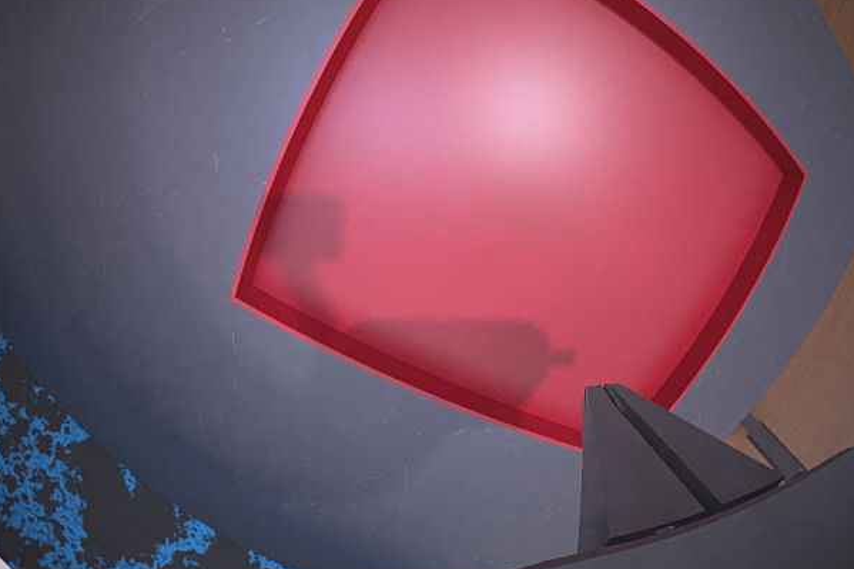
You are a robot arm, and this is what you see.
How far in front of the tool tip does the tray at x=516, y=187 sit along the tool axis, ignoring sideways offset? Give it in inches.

4.2

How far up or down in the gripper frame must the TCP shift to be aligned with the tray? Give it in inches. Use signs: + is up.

2.0

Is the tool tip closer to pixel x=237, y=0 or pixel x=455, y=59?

pixel x=455, y=59

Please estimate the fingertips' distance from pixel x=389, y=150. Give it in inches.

5.9

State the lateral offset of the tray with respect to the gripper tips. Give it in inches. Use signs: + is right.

-0.4

